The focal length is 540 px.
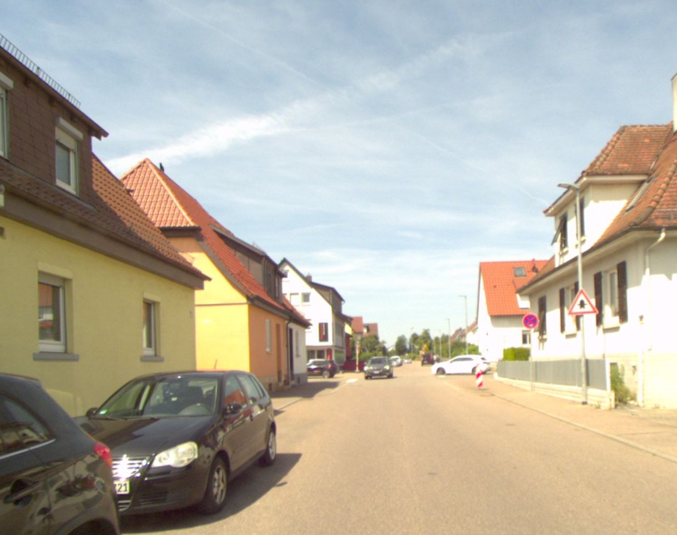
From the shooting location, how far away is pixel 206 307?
20.9 meters

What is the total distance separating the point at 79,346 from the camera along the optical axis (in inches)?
377

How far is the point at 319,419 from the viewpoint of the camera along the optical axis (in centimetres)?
1466

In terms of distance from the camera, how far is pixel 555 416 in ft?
43.3

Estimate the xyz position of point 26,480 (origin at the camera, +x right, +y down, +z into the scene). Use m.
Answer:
(-1.46, 1.01, 2.58)

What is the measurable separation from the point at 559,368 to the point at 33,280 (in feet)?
49.7

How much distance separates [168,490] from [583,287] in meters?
16.7

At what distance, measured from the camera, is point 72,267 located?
9.50 m

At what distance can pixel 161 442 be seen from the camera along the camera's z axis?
5.40 meters

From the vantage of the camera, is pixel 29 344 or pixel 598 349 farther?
pixel 598 349

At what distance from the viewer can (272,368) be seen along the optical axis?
78.4 ft

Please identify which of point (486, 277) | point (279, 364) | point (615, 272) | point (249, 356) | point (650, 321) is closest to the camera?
point (650, 321)

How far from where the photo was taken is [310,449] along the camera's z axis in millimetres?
9723

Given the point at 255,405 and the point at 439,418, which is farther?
the point at 439,418

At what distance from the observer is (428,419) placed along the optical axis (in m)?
13.6

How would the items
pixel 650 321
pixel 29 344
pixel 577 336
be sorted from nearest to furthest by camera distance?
pixel 29 344
pixel 650 321
pixel 577 336

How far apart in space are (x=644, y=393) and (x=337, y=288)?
157ft

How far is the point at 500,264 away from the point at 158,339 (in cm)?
4019

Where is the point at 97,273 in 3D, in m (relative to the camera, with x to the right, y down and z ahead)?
(-4.28, 0.18, 10.40)

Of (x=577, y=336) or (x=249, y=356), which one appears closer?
(x=577, y=336)

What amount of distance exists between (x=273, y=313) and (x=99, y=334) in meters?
13.9

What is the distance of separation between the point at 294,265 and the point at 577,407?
4571 cm

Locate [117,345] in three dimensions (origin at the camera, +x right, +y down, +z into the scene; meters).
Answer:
(-4.20, 1.56, 10.80)
